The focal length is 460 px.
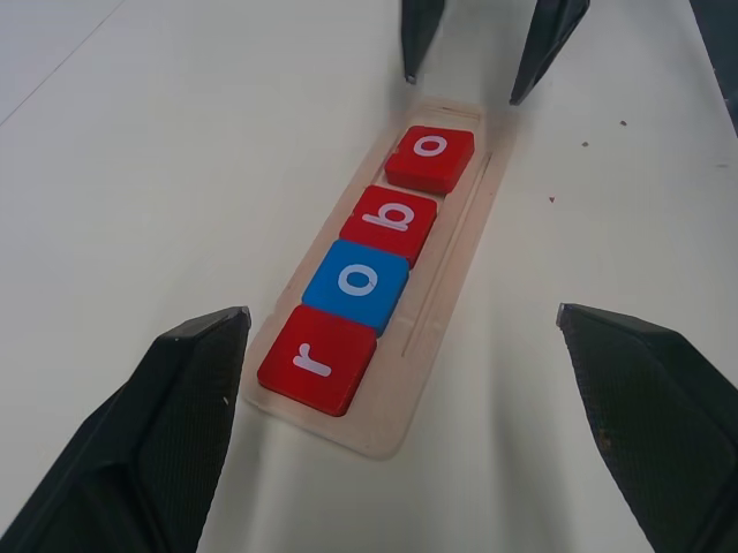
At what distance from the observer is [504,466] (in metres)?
0.136

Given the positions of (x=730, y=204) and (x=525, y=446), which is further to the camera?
(x=730, y=204)

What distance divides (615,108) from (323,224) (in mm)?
153

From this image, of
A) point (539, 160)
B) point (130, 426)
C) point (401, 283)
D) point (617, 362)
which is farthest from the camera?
point (539, 160)

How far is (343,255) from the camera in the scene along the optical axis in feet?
0.565

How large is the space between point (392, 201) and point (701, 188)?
13.0 centimetres

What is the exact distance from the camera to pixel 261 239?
186 millimetres

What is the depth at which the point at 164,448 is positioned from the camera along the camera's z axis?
0.210 feet

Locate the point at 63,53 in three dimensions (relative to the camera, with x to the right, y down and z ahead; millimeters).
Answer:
(-191, -141, 281)

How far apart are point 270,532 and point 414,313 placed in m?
0.084

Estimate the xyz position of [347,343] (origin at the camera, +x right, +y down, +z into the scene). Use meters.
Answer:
(-0.007, 0.022, 0.153)

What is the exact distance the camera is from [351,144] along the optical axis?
8.41 inches

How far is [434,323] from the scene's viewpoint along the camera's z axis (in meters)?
0.164

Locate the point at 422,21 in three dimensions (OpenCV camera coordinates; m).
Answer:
(0.022, -0.104, 0.183)

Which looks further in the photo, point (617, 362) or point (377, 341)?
point (377, 341)

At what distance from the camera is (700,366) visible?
6.9cm

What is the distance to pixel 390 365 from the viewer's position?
0.157 metres

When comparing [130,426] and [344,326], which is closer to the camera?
[130,426]

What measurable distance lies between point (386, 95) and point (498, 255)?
10.9 centimetres

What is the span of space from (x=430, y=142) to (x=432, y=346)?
0.320 feet

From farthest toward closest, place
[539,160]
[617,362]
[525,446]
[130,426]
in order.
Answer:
1. [539,160]
2. [525,446]
3. [617,362]
4. [130,426]

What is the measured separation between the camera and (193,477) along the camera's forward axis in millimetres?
72
